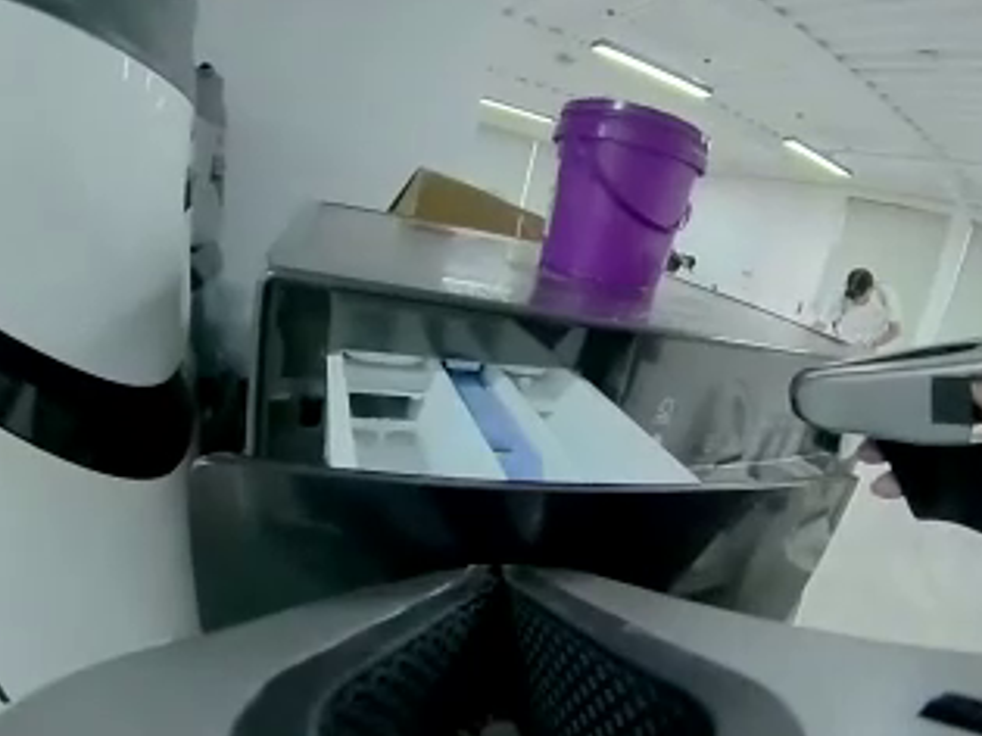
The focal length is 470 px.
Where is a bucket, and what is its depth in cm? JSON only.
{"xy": [628, 157], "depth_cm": 42.7}
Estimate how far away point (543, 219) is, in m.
1.373
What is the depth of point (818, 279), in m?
5.567
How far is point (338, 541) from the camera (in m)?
0.108
